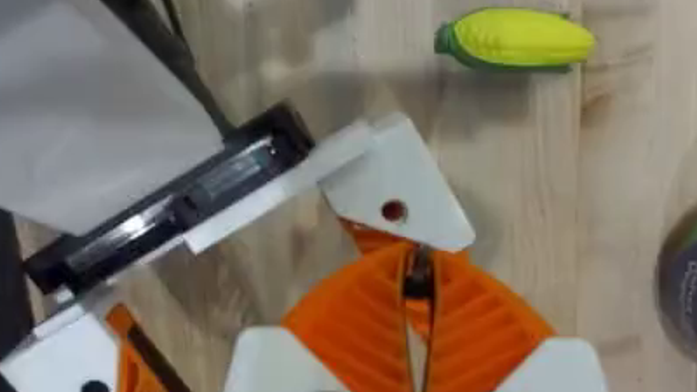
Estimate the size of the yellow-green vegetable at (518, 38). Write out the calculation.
Physical size: about 9.1 cm
Edge pixels: (436, 38), (593, 38)
Apparent size = 593 - 436 = 157 px
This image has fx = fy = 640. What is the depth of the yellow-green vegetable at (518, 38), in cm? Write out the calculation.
Depth = focal length * physical size / apparent size = 640 * 9.1 / 157 = 37.1 cm
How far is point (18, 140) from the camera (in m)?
0.15
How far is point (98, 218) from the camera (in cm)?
19.4
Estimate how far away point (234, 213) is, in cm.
20.7
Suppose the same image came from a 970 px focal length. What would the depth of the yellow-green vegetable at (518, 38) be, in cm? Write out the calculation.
Depth = focal length * physical size / apparent size = 970 * 9.1 / 157 = 56.2 cm
